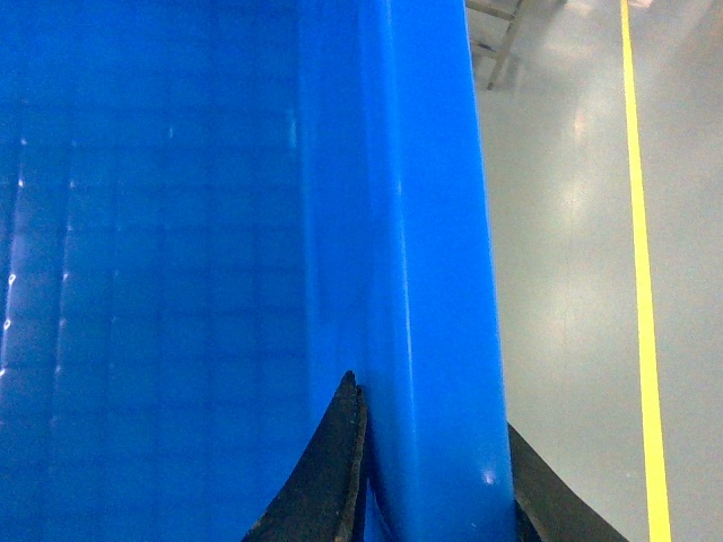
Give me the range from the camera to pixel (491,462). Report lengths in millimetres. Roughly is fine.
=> 65 millimetres.
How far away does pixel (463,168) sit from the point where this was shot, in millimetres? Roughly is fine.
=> 74 millimetres.
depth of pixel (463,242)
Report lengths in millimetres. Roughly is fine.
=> 72 millimetres.
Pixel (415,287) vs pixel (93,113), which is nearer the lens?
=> Pixel (415,287).
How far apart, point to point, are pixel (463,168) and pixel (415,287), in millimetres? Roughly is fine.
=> 21 millimetres.
